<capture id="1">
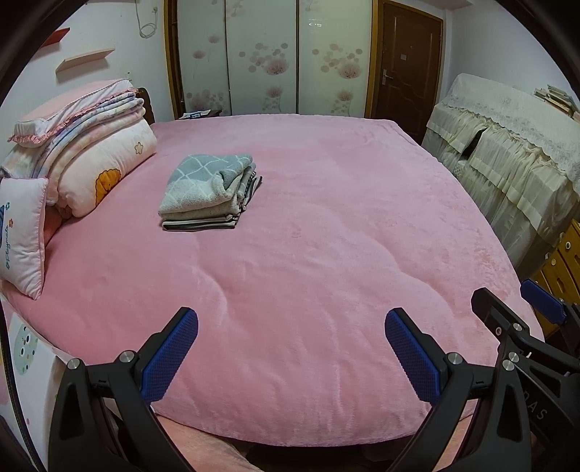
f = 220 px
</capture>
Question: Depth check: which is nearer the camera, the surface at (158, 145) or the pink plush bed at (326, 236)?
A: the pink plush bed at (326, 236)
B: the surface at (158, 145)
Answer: A

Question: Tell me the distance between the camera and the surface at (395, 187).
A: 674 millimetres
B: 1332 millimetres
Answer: A

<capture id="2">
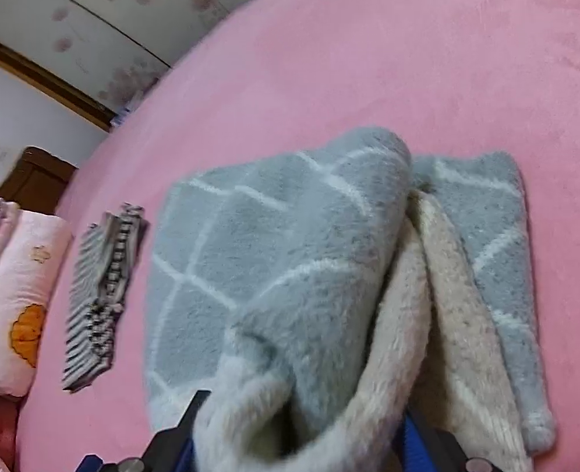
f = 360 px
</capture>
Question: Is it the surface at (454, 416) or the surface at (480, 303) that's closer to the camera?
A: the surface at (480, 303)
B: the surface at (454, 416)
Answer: B

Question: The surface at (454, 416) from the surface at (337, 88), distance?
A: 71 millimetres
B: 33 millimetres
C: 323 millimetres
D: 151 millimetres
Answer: C

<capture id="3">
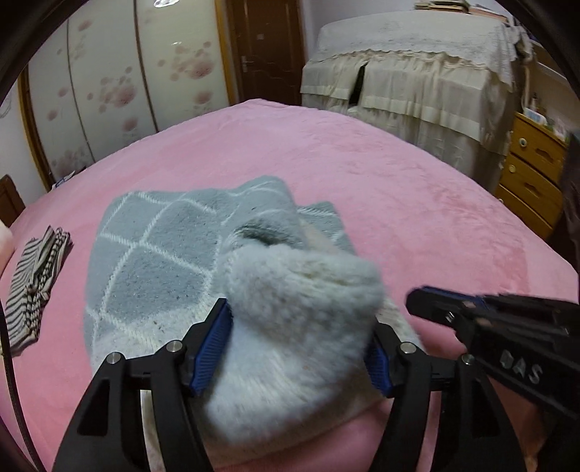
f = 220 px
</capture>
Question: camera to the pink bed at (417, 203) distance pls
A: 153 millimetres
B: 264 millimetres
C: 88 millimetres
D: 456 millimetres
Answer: B

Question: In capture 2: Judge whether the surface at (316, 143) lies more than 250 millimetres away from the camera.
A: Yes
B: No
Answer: A

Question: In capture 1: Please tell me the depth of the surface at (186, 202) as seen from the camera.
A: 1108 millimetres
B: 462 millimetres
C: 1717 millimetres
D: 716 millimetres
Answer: B

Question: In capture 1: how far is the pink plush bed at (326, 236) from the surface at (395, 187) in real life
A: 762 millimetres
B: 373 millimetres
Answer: B

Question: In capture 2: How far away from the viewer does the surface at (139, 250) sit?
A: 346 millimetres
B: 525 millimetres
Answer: B

